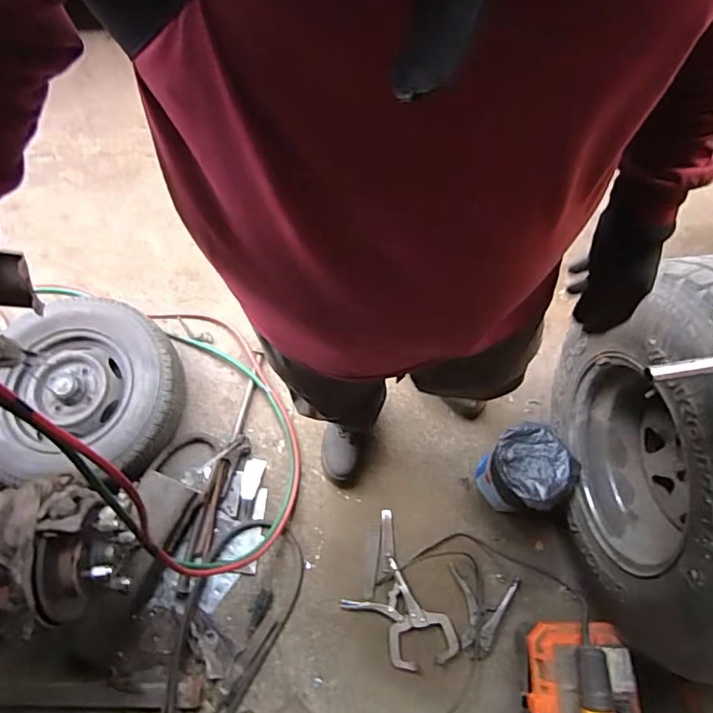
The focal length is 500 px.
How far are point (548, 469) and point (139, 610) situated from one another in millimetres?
1001

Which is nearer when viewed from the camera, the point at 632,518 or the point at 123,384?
the point at 632,518

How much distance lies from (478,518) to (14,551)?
1003 mm

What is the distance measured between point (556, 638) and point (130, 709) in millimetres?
928

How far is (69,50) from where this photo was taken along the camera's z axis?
0.374 m

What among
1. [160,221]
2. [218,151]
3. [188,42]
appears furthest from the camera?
[160,221]

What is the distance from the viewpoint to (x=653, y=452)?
43.77 inches

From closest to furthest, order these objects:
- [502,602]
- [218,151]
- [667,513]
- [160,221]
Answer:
[218,151]
[667,513]
[502,602]
[160,221]

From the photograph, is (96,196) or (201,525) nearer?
(201,525)

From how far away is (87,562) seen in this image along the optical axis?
823 mm

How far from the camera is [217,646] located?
1.146 m

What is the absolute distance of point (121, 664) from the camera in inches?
45.89

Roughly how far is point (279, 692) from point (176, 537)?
17.02 inches

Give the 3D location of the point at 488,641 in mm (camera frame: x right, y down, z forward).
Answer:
(312, 676, 1171)

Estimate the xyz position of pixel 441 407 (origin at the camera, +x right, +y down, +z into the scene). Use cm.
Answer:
(23.6, 14.4, 140.1)

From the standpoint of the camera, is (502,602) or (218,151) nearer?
(218,151)

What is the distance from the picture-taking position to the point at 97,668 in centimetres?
112.0

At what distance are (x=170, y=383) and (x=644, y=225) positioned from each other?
111.0cm

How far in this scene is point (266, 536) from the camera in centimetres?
125.0

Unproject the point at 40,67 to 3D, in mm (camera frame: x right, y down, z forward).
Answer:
(-224, -204, 359)

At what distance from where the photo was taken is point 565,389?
117.4 cm

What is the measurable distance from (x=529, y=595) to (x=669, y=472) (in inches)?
17.09

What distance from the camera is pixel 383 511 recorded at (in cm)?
128.2
